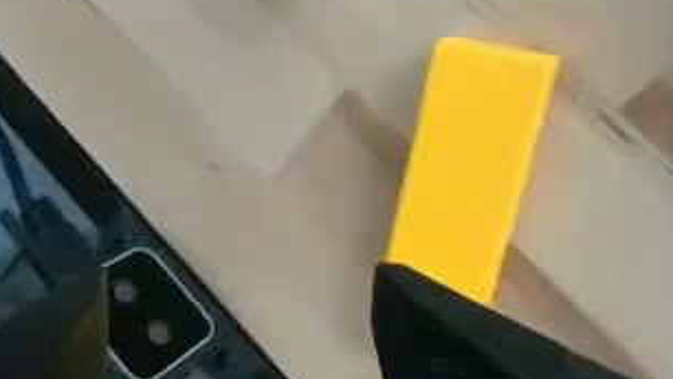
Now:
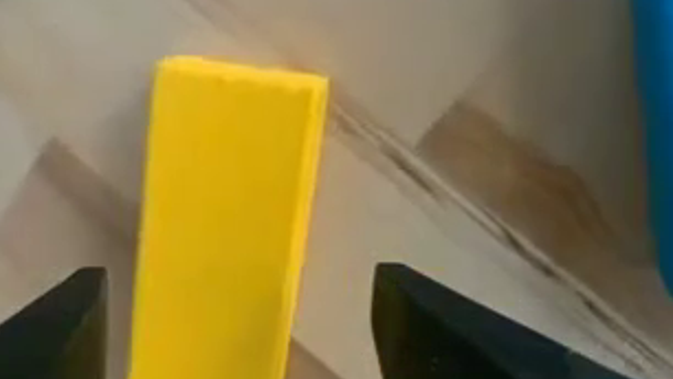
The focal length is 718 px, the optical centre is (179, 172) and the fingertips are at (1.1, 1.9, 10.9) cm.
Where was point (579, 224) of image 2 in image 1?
out of view
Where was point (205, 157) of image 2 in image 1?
[463, 104]
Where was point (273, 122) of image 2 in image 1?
[515, 86]
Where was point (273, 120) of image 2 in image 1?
[515, 85]
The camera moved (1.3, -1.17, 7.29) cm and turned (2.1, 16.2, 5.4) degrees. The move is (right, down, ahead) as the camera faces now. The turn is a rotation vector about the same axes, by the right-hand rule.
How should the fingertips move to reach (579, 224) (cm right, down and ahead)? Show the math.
Match in image 1: out of view, so can't triangulate
Depth ≈ 12.0 cm
Right of the camera = (x - centre x) · depth / focal length = (579 - 179) · 12.0 / 718 = 6.7 cm
Down from the camera = (y - centre y) · depth / focal length = (224 - 172) · 12.0 / 718 = 0.9 cm
Offset = (right, down, depth) - fingertips = (6.7, 0.9, 12.0) - (1.1, 1.9, 10.9) = (5.6, -1.0, 1.1) cm
Between the fingers? no
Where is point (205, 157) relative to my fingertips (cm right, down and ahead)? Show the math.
Match in image 1: (463, 104)
Lens distortion: small
Without the rotation = (463, 104) rotated by (-2.1, -16.2, -5.4) degrees = (241, 119)
Shift in y = 119 - 157 = -38 px
Pixels from centre = 119 - 172 = -53 px
Depth = (focal length · move down - pixels from centre · move ahead) / shift = (718 · (-1.17) - (-53) · 7.29) / (-38) = (-840.06 - (-386.37)) / (-38) = -453.69 / (-38) = 11.9 cm
Right of the camera = (x - centre x) · depth / focal length = (205 - 179) · 11.9 / 718 = 0.4 cm
Down from the camera = (y - centre y) · depth / focal length = (157 - 172) · 11.9 / 718 = -0.2 cm
Offset = (right, down, depth) - fingertips = (0.4, -0.2, 11.9) - (1.1, 1.9, 10.9) = (-0.7, -2.1, 1.0) cm
Between the fingers? no
